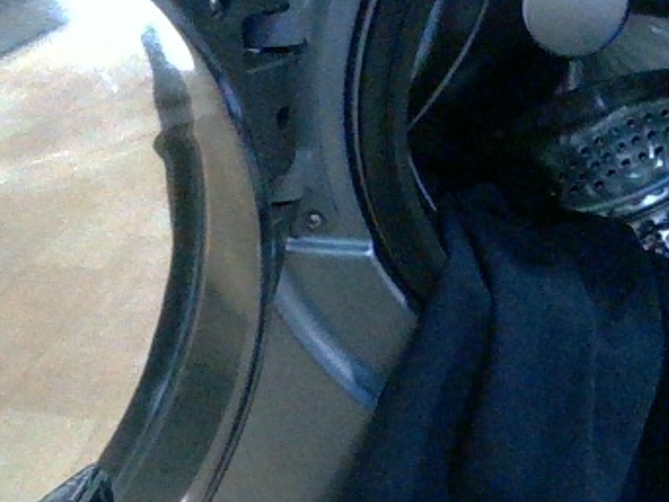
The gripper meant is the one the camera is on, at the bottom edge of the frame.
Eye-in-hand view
Prompt: What distance is the dark garment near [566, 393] from the robot's fingertips (centimeters)? Format: JSON
Response: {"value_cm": 38.5}

